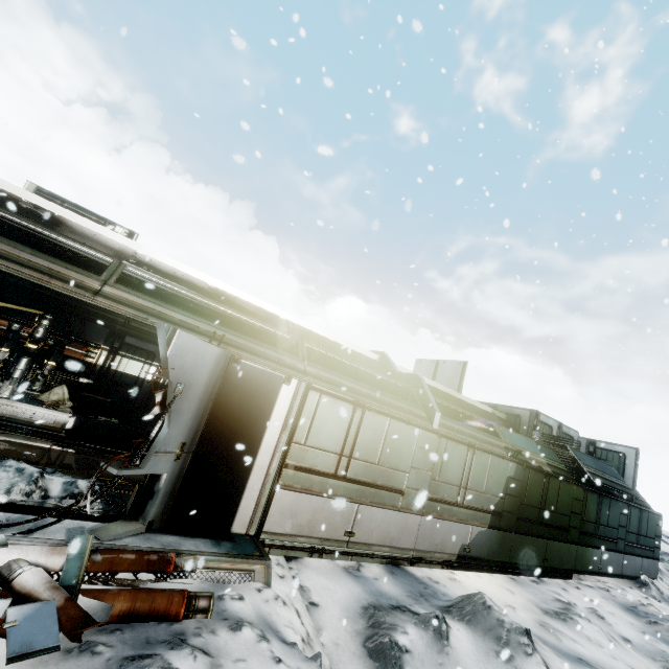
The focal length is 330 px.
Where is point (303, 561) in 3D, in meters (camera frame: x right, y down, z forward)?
(-0.53, 3.93, 5.79)

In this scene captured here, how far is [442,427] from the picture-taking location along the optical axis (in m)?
8.38

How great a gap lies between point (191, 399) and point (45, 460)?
4835 millimetres

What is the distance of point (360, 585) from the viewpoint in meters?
5.65

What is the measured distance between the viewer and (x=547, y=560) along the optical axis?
9766mm

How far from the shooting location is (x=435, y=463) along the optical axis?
7637 mm

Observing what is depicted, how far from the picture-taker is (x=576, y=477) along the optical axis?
1166 centimetres

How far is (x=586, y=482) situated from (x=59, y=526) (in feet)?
49.0

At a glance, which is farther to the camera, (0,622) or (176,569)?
(176,569)

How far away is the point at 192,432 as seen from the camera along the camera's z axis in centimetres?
502

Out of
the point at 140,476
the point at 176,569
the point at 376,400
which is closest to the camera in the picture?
the point at 176,569

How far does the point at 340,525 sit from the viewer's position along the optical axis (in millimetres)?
6320

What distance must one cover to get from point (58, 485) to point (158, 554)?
2.07m

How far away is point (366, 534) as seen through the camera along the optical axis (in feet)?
21.7

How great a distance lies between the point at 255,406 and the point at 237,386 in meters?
0.47

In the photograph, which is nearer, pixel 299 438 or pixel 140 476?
pixel 299 438

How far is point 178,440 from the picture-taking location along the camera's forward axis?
4.79 m

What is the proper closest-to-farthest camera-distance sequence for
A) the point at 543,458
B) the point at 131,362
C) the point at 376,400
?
the point at 376,400, the point at 543,458, the point at 131,362

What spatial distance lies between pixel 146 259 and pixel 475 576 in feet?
34.4

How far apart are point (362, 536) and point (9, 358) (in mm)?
10635

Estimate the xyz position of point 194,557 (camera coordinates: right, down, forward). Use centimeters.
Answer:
(-181, 290, 435)

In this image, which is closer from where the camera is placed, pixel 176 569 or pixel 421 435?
pixel 176 569

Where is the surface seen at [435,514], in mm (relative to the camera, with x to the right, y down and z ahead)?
(2284, 4083, 7574)
